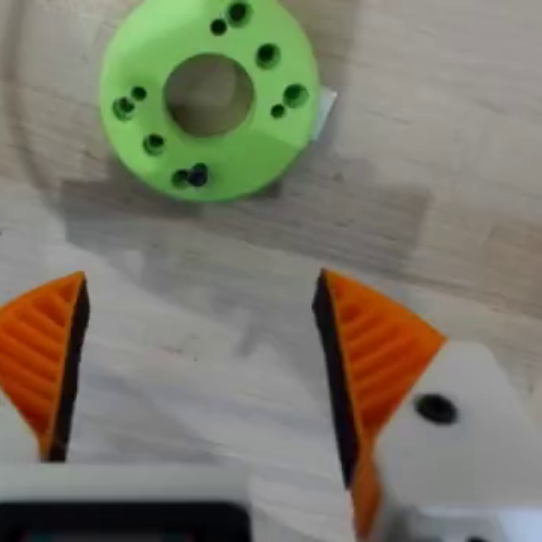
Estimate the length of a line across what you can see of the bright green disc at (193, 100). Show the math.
Actual size ≈ 8.8 cm
Edge pixels: (100, 100), (316, 100)
Size in the image = 316 - 100 = 216 px
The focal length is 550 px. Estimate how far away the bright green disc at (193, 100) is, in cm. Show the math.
Depth = focal length × actual size / size in the image = 550 × 8.8 / 216 = 22.4 cm
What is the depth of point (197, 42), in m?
0.213
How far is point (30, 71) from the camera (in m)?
0.238
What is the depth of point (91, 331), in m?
0.301
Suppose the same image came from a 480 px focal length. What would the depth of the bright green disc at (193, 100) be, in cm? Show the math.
Depth = focal length × actual size / size in the image = 480 × 8.8 / 216 = 19.6 cm
